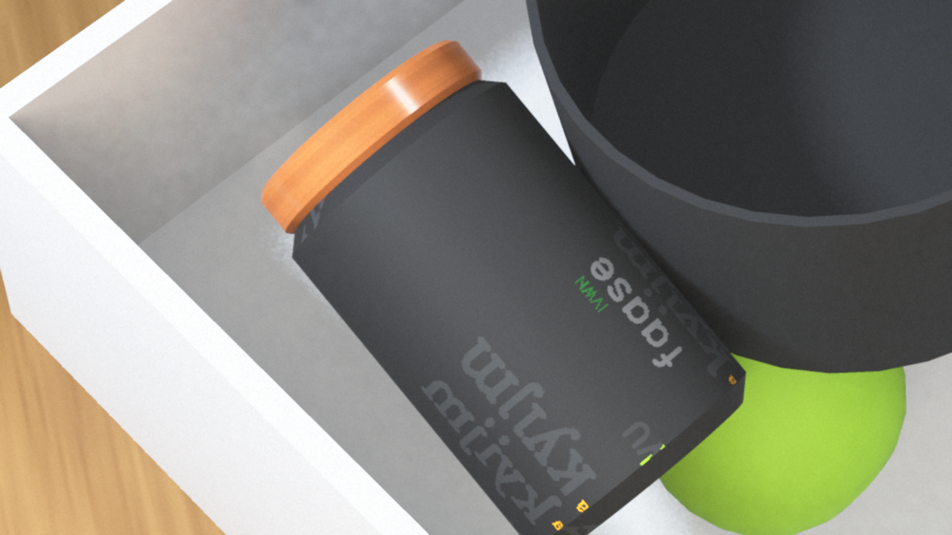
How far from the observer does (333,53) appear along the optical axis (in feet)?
3.060

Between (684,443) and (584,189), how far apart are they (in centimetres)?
7.9

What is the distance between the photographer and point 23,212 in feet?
2.702

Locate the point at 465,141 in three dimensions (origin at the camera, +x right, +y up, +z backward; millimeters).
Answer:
(-3, 35, -757)

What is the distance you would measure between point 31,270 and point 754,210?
0.226 m

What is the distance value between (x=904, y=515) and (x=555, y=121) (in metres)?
0.185

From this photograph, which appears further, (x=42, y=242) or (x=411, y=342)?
(x=42, y=242)

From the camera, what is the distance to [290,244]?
926 millimetres

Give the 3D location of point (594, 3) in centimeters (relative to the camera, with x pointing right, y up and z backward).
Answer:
(3.6, 8.1, -84.1)

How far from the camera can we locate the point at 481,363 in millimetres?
753

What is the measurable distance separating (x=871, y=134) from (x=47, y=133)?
0.251m

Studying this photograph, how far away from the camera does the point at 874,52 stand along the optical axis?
0.852 meters

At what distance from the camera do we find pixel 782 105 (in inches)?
33.40

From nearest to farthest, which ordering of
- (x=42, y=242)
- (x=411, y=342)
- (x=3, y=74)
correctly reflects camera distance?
(x=411, y=342) < (x=42, y=242) < (x=3, y=74)

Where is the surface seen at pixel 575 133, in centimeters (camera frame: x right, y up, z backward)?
(2.8, 3.7, -76.3)

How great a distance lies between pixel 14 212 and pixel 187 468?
99 mm

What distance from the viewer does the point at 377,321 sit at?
2.515 feet

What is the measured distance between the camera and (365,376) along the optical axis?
0.901 metres

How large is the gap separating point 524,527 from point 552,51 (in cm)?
13.8

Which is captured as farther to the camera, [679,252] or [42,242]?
[42,242]

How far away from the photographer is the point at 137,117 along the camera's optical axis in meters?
0.865

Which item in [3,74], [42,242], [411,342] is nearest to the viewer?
[411,342]
